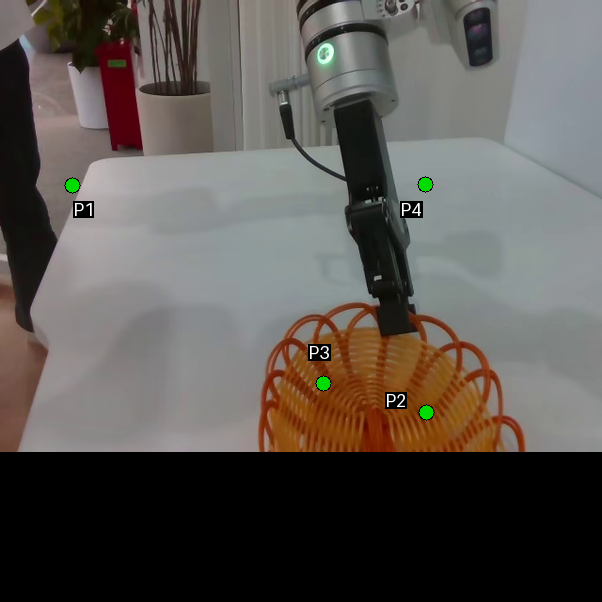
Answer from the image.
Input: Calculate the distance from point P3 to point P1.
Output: ~241.7 cm
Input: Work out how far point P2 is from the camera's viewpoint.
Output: ~32.7 cm
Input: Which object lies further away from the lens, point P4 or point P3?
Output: point P4
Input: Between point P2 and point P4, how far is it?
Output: ~43.3 cm
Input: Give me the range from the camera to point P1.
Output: ~250.9 cm
